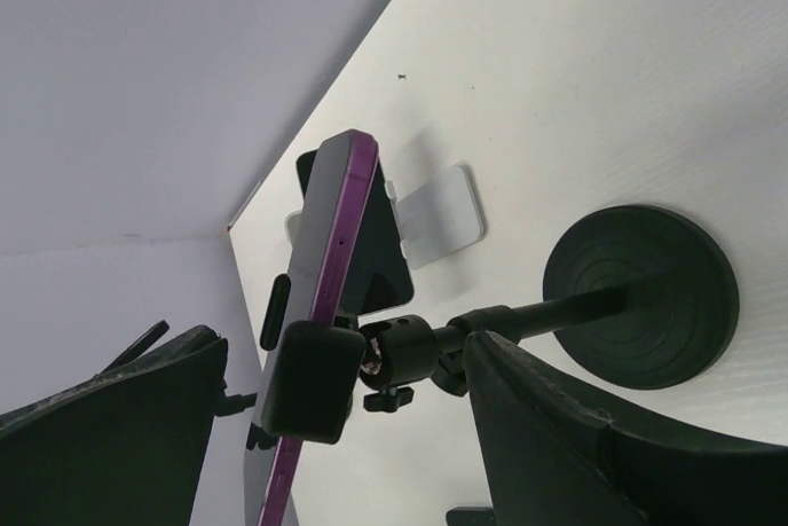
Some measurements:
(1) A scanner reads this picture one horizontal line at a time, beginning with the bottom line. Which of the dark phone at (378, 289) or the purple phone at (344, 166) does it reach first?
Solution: The dark phone
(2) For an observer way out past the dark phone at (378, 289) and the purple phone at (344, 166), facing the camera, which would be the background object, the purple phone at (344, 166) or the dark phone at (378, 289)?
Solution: The purple phone
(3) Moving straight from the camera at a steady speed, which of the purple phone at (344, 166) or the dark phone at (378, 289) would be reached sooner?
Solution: The purple phone
